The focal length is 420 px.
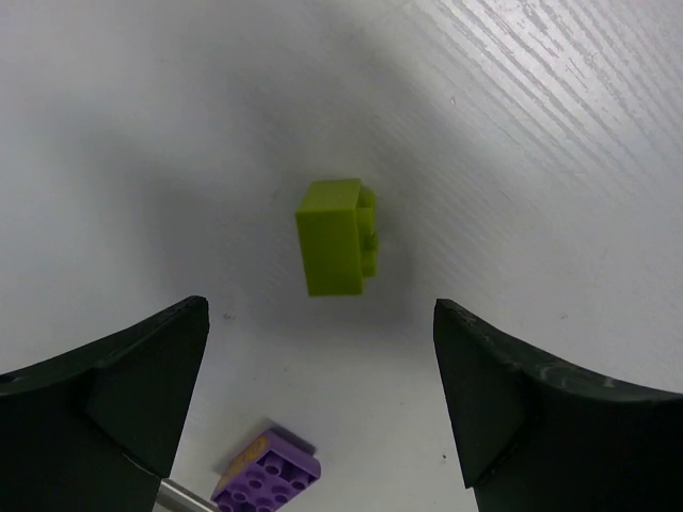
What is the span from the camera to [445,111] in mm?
142

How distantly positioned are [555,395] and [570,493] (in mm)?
16

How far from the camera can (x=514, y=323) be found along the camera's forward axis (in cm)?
17.7

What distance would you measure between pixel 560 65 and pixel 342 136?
74 millimetres

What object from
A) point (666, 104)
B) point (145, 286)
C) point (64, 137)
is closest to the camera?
point (666, 104)

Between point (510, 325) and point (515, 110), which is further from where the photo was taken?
point (510, 325)

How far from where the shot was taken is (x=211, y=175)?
0.164 meters

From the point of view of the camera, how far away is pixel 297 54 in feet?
0.460

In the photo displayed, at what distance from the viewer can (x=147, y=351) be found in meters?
0.104

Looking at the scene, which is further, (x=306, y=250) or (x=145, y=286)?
(x=145, y=286)

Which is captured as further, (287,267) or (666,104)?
(287,267)

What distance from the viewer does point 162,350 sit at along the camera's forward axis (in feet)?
0.370

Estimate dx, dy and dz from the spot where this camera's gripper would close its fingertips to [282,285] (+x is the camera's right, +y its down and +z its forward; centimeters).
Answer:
(-1.7, -0.6, 3.3)

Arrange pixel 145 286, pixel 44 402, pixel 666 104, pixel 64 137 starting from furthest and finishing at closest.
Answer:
pixel 145 286, pixel 64 137, pixel 666 104, pixel 44 402

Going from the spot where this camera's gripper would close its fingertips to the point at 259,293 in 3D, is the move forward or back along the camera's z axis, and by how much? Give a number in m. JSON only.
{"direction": "forward", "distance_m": 0.037}

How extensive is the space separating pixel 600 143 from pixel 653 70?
24mm

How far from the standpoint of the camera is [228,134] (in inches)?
6.13

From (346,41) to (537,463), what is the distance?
129 mm

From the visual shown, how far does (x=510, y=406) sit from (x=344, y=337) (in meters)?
0.113

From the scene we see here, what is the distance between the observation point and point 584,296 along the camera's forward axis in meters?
0.167

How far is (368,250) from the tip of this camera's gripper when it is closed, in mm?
27

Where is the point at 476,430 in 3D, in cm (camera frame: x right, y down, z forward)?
(3.5, 4.2, 10.3)

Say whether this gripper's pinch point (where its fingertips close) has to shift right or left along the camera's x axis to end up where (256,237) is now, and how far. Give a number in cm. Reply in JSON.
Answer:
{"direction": "left", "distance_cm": 2.6}

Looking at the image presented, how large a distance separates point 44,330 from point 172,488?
0.425 feet

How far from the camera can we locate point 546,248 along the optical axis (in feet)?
0.524

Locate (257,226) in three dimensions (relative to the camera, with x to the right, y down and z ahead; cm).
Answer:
(-3.1, -1.4, 17.1)

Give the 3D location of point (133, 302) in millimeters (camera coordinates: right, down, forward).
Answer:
(-95, 20, 199)
